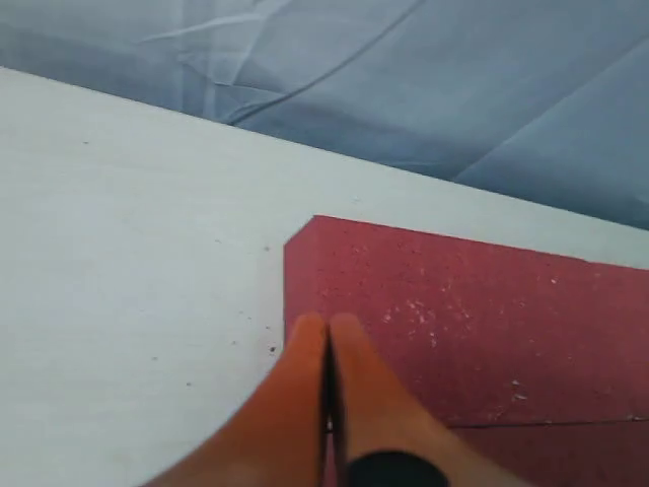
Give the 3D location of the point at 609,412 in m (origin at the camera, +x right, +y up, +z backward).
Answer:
(0.191, -0.127, -0.335)

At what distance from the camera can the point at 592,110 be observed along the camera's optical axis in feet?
1.40

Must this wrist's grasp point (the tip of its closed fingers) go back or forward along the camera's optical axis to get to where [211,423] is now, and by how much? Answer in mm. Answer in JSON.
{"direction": "forward", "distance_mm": 144}

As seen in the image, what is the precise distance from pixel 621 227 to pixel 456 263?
1.074 ft

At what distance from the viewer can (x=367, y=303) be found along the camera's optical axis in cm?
28.0

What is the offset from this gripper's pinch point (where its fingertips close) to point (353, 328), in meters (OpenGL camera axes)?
(0.005, 0.009, 0.013)

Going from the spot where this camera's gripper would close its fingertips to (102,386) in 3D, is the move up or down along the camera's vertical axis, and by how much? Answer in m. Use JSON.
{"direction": "down", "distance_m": 0.049}

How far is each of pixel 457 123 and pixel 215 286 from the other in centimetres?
25.6

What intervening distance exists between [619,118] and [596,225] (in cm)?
13.4

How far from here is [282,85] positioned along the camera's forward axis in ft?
1.22

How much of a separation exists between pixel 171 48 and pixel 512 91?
258mm

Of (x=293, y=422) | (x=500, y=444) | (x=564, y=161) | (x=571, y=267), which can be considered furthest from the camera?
(x=564, y=161)

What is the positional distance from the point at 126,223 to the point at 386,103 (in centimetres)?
22.1

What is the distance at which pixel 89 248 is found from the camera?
0.27 m

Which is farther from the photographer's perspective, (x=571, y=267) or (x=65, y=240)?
(x=571, y=267)

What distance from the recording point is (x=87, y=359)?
24.9 cm

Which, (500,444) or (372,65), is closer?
(500,444)

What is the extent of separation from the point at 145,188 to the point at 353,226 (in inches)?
5.04

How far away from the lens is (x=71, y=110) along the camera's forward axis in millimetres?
303

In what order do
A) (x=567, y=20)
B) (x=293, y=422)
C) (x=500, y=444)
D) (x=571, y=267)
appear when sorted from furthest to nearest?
(x=571, y=267) > (x=567, y=20) > (x=500, y=444) > (x=293, y=422)

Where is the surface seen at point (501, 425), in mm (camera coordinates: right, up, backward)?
(102, -117, -289)

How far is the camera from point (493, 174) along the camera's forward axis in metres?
0.51

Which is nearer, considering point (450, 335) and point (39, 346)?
point (39, 346)

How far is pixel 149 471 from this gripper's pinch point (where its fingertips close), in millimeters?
173

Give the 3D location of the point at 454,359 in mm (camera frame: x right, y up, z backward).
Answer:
(77, -80, -292)

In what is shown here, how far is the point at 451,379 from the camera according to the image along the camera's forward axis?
0.933 ft

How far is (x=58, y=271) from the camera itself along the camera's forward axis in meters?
0.26
